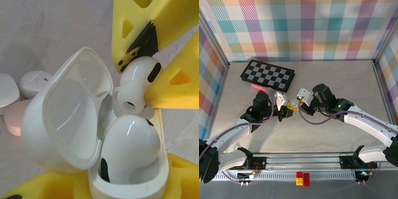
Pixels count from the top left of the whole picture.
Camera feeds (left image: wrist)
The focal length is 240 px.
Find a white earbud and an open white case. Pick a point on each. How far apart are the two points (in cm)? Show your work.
White earbud: at (138, 84), depth: about 8.1 cm
Open white case: at (65, 115), depth: about 6.1 cm
Offset across the image: about 2.1 cm
Depth offset = 8.1 - 6.1 = 2.0 cm
Distance = sqrt(offset across the image^2 + depth offset^2) = sqrt(2.1^2 + 2.0^2) = 2.9 cm
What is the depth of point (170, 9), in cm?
8.4
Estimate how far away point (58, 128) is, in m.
0.056
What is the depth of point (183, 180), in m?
0.067
